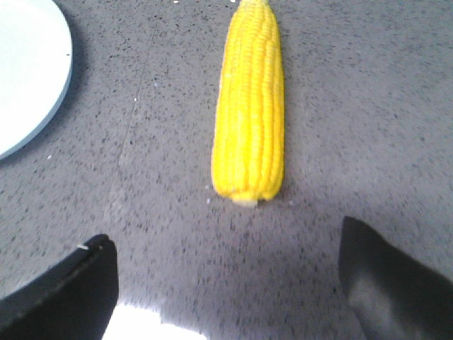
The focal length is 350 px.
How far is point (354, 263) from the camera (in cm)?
10.7
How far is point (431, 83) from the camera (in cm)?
30.0
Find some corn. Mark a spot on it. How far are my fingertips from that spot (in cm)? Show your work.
Where the fingertips would meet: at (233, 257), depth ~ 11.7 cm
Corn: at (249, 134), depth ~ 23.8 cm
Forward = object depth - fingertip depth = 23.8 - 11.7 = 12.1 cm
Right of the fingertips ~ 1.4 cm
Down from the fingertips ~ -5.1 cm
Distance = sqrt(forward**2 + right**2 + down**2) = sqrt(12.1**2 + 1.4**2 + (-5.1)**2) = 13.2 cm
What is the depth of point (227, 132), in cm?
24.2
